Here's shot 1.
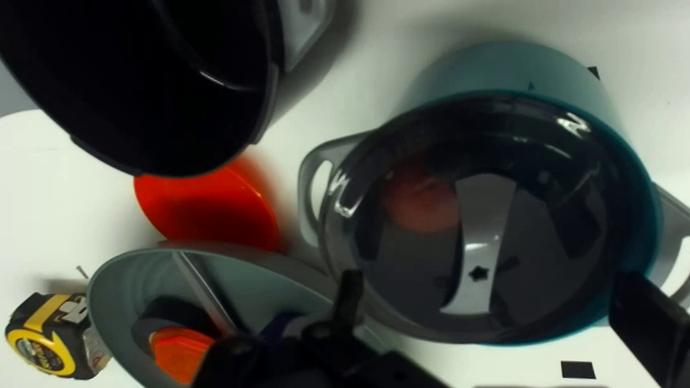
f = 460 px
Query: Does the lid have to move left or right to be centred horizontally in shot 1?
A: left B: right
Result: A
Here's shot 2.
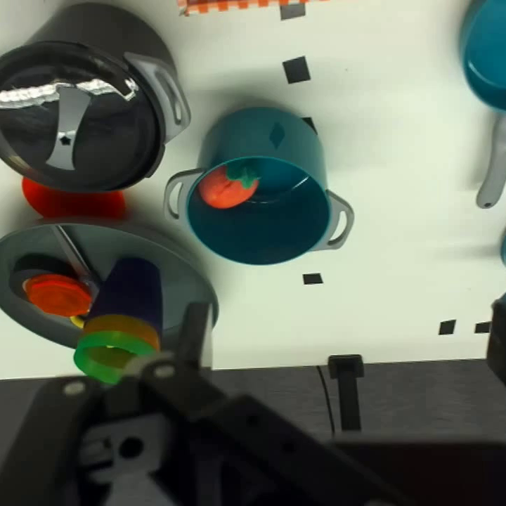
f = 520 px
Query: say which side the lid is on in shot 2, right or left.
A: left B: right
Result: A
